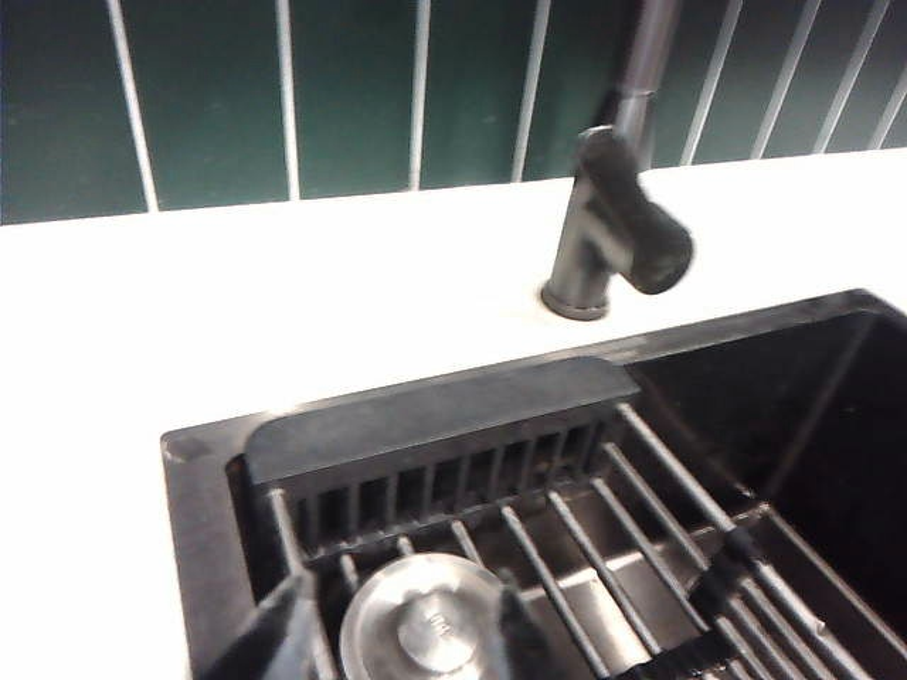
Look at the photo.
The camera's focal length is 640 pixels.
The round metal drain cover at (425, 624) lies ahead of the gripper tips, along the gripper axis, by 12.8 cm.
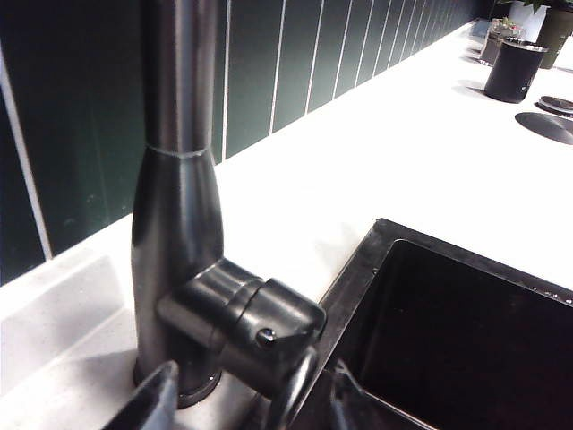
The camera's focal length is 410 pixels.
The dark-metal faucet at (179, 225) lies ahead of the gripper tips, along the gripper axis, by 7.4 cm.
